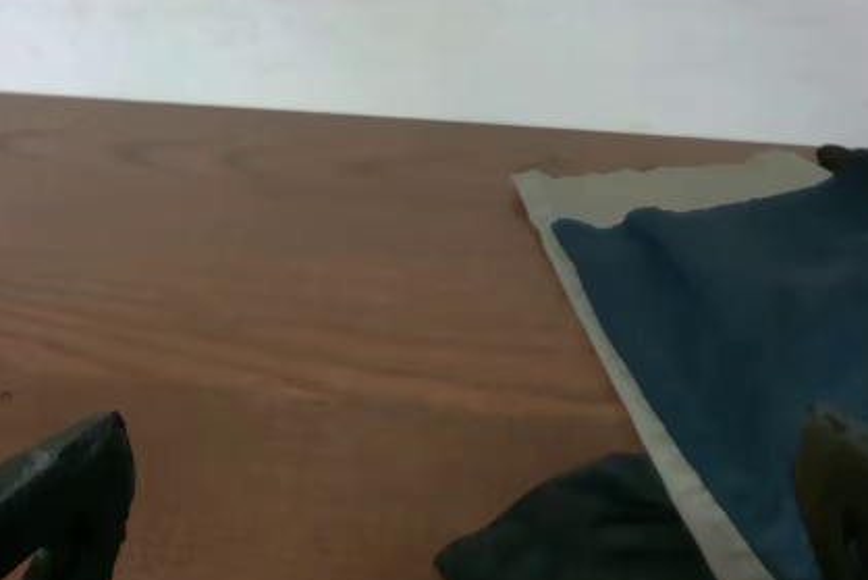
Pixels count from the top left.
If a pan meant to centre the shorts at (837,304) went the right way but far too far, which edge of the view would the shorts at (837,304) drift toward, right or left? Left.
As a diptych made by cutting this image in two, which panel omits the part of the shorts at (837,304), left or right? Left.
